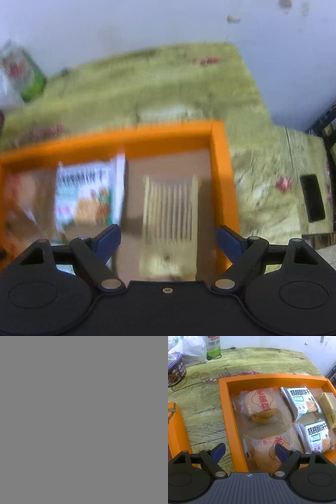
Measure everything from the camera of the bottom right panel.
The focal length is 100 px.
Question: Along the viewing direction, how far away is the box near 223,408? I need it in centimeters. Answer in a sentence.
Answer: The camera sees the box near 223,408 at a depth of 17.0 cm.

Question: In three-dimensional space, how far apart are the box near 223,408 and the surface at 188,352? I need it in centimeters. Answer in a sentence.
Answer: From the box near 223,408 to the surface at 188,352 it is 24.1 cm.

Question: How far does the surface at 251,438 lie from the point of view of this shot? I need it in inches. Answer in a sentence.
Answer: The range from the camera to the surface at 251,438 is 7.1 in.

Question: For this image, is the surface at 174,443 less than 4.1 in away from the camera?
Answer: no

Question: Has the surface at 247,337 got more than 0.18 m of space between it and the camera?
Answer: yes

